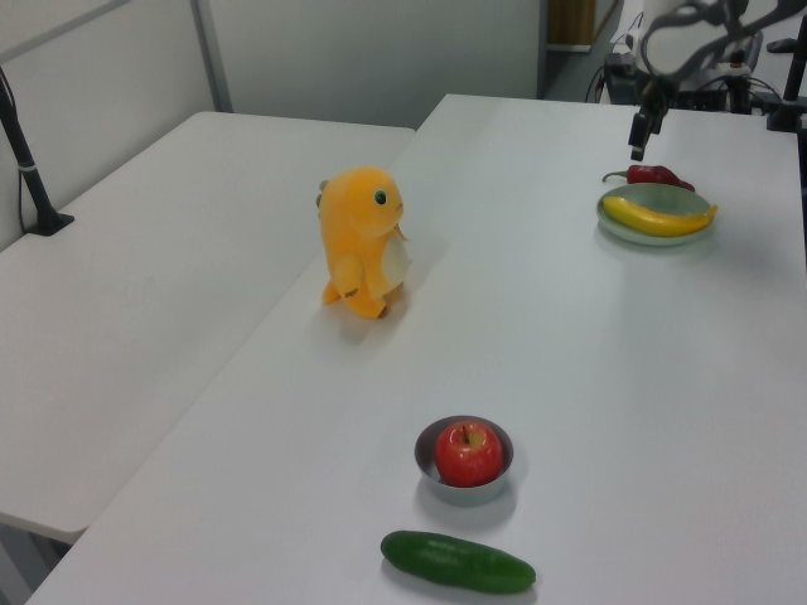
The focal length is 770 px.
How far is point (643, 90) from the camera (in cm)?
131.6
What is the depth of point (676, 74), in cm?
114.4
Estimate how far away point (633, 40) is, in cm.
131.3
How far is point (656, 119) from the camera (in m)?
1.35
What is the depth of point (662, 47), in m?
1.13
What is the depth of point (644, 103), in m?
1.33
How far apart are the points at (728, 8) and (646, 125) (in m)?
0.30
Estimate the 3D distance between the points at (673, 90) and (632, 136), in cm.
10.0
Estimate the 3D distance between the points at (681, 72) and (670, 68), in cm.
1.7
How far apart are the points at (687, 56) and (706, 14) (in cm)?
6.3
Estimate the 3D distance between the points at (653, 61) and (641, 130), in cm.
19.2
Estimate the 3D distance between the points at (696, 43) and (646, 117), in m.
0.23
